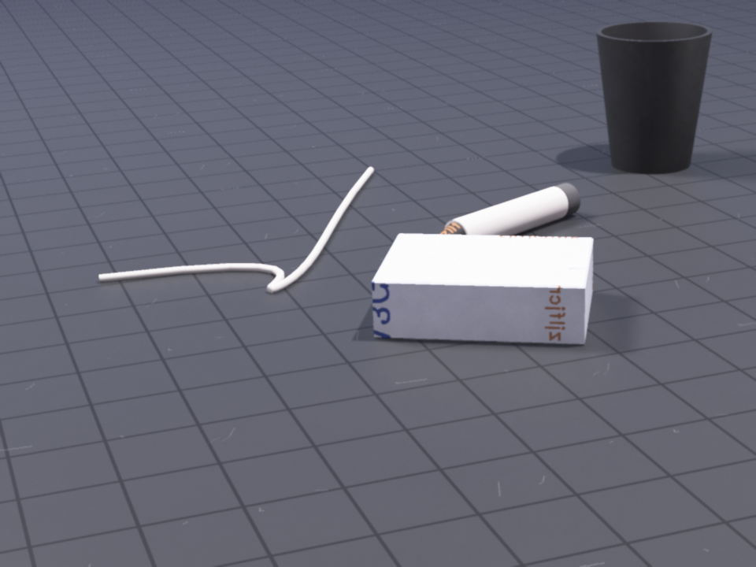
1. Distance of the marker at pixel (518, 213) from the lens?
32 inches.
2. I'd like the distance from the camera to the point at (576, 274).
26 inches.
3. Give me the direct distance from the box at pixel (484, 289) to the cup at pixel (653, 92).
11 inches.
